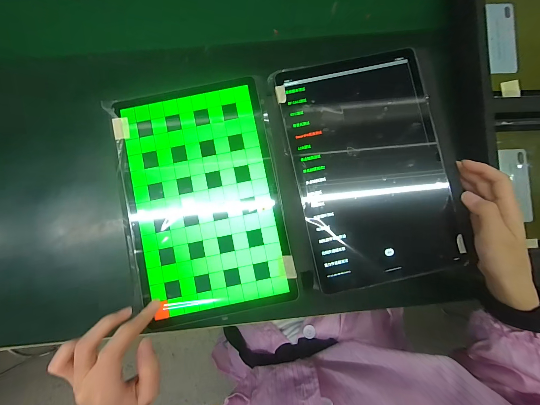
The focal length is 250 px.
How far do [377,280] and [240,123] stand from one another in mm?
233

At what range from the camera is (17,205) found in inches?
14.09

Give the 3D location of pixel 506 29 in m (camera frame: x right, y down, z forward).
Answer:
(0.317, -0.232, 0.341)

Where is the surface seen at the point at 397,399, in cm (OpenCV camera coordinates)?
(11.5, 17.7, 22.9)

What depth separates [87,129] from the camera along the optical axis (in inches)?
14.69

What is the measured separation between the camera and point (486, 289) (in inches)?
11.46

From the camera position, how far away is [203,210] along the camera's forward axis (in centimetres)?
28.2

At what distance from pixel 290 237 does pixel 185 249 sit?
0.384 feet

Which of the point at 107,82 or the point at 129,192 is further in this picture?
the point at 107,82

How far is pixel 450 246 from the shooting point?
28.6cm

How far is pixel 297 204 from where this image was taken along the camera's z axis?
0.28m

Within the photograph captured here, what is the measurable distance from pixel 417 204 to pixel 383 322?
269mm

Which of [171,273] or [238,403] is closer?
[171,273]

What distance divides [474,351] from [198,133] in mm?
409

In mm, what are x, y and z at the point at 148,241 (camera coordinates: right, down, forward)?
(-133, 43, 278)

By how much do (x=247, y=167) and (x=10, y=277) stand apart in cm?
35.2

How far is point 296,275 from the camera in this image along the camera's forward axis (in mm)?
277

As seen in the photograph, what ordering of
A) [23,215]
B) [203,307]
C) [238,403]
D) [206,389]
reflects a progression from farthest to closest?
1. [206,389]
2. [23,215]
3. [238,403]
4. [203,307]

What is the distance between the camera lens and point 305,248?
284 mm

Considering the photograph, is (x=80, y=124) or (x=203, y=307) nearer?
(x=203, y=307)

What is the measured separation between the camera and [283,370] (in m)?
0.31

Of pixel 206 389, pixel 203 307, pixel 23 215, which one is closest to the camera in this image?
pixel 203 307

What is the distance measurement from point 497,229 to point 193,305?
0.32 meters
